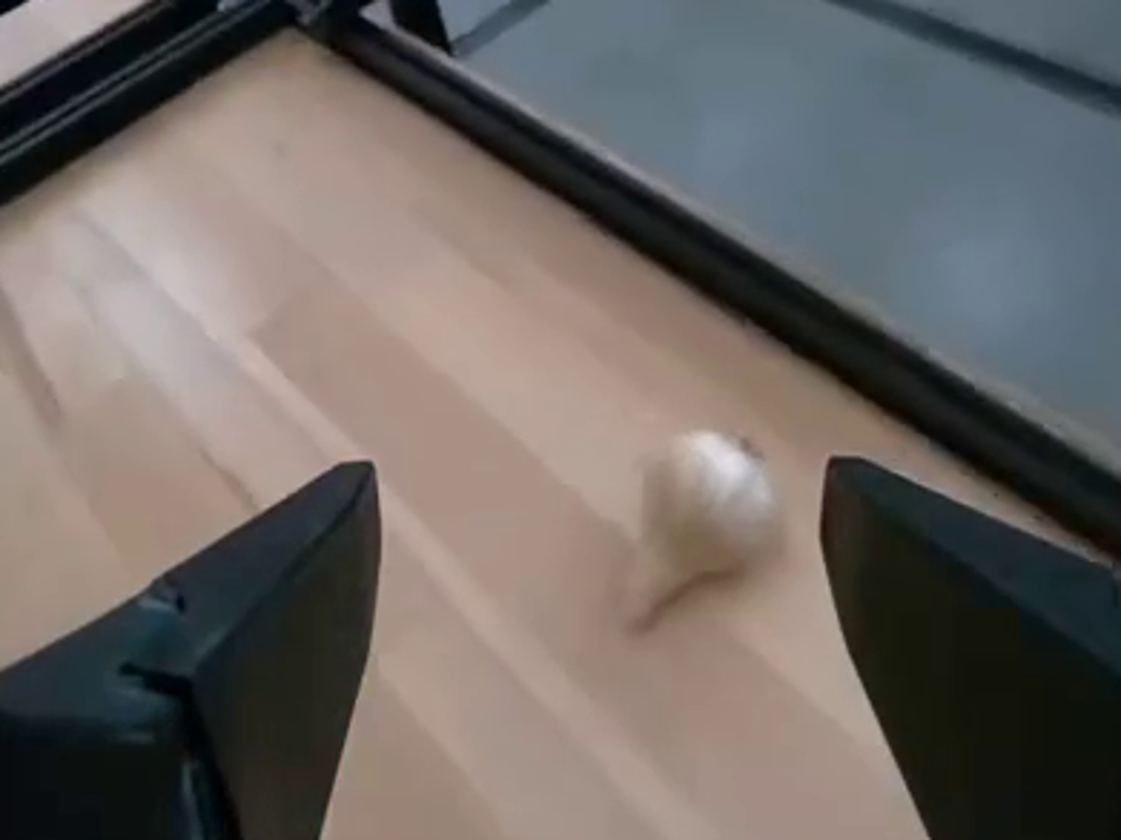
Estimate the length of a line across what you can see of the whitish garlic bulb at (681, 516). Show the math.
Physical span ~ 4.4 cm
Edge pixels: (649, 462), (717, 575)
Apparent span = sqrt((717 - 649)**2 + (575 - 462)**2) = 132 px
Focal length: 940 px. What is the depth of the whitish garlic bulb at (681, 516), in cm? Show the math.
Depth = focal length * physical span / apparent span = 940 * 4.4 / 132 = 31.3 cm
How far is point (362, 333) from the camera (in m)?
0.415
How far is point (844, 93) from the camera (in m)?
1.647
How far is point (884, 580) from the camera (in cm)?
9.4
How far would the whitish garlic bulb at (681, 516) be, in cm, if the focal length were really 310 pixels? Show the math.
Depth = focal length * physical span / apparent span = 310 * 4.4 / 132 = 10.3 cm
